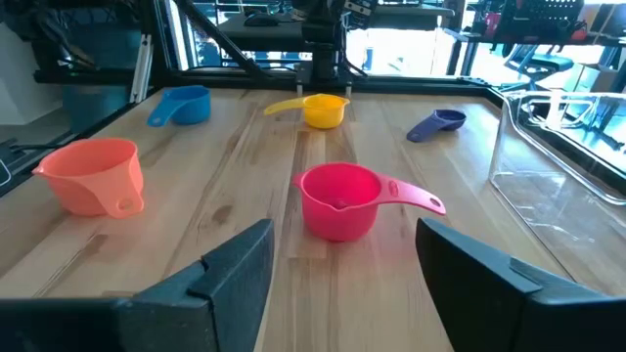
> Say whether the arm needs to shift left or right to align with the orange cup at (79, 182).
left
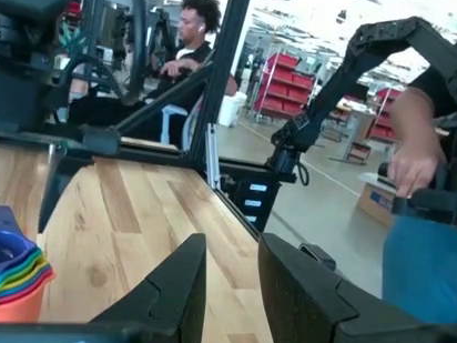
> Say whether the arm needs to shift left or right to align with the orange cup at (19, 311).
left
